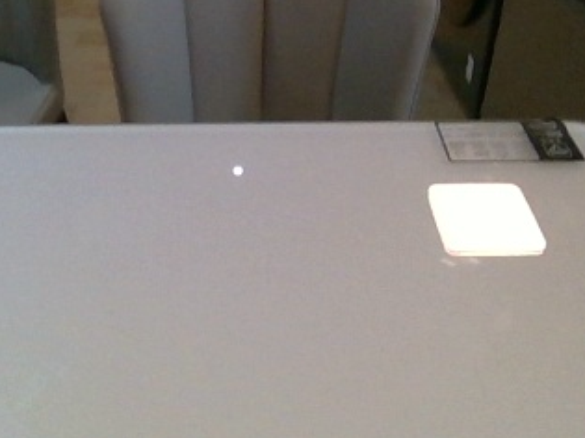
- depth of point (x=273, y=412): 514 mm.
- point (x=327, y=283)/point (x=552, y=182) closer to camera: Point (x=327, y=283).
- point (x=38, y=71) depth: 1389 mm.
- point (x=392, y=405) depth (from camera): 526 mm.
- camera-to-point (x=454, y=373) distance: 552 mm.
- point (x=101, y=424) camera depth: 492 mm.
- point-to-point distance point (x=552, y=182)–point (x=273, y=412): 393 mm.
